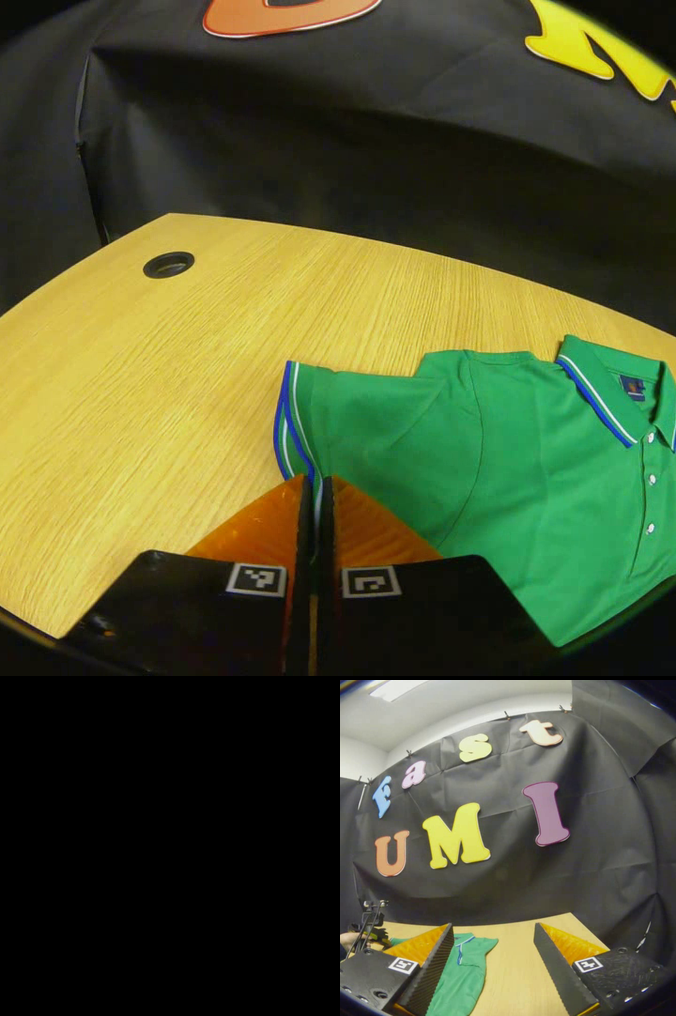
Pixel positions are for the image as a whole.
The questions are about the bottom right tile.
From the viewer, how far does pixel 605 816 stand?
24.06 inches

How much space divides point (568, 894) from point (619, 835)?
1.251 feet

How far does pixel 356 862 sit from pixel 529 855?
119.2 cm

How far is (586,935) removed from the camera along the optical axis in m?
0.446

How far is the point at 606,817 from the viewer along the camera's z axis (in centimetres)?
61.0

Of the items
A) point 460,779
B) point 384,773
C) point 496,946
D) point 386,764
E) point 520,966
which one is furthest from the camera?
point 386,764

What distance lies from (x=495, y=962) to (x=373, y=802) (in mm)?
1492

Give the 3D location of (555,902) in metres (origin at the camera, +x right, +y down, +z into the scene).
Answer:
(0.224, 0.279, 0.694)

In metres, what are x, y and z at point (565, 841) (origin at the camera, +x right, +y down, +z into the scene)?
(0.248, -0.035, 0.670)

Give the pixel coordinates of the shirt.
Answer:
(462, 982)

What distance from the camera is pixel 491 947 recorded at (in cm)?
48.8

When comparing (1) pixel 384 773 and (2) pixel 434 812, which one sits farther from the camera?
(1) pixel 384 773

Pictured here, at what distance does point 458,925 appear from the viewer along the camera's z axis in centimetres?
75.0

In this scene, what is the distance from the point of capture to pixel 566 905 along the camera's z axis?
68.3 centimetres

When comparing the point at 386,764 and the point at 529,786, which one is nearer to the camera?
the point at 529,786

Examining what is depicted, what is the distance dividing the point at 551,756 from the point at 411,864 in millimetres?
998

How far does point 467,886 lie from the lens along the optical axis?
74.1 centimetres

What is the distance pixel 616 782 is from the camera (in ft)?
1.910
